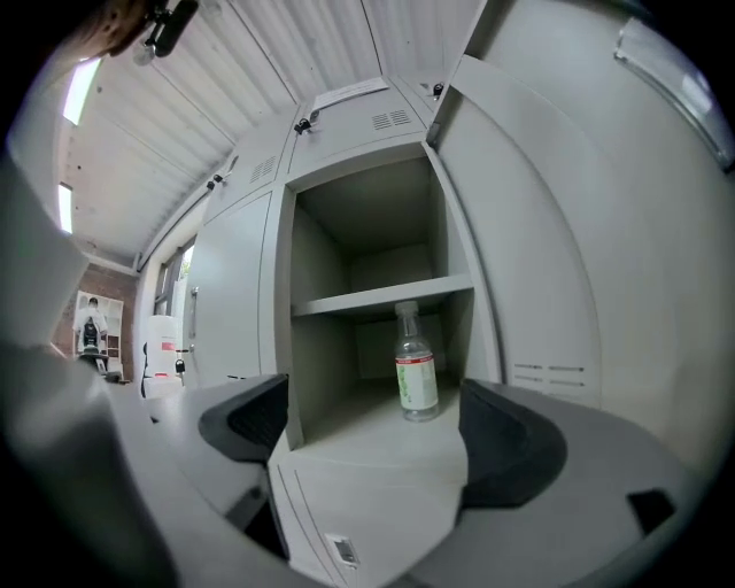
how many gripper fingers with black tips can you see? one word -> Two
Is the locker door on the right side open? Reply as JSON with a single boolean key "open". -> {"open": true}
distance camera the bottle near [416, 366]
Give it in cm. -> about 25 cm
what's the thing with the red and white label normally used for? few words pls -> holding drinks
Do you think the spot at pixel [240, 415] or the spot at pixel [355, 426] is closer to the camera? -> the spot at pixel [240, 415]
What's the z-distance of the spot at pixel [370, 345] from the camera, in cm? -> about 57 cm
